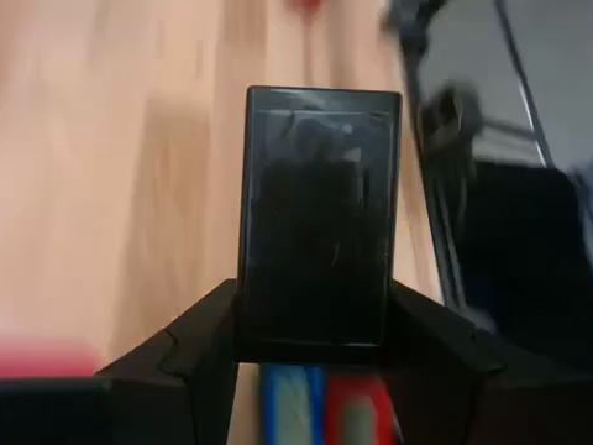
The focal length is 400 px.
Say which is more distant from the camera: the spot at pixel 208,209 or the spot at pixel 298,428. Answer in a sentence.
Of the spot at pixel 208,209 and the spot at pixel 298,428, the one sitting further away is the spot at pixel 208,209.
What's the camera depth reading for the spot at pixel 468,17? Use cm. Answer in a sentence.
Along the camera's viewing axis, the spot at pixel 468,17 is 237.1 cm out.
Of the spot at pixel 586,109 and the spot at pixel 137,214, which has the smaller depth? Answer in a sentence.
Between the spot at pixel 137,214 and the spot at pixel 586,109, the nearer to the camera turns out to be the spot at pixel 137,214.
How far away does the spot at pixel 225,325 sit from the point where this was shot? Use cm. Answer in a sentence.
From the lens, the spot at pixel 225,325 is about 7.9 cm away.
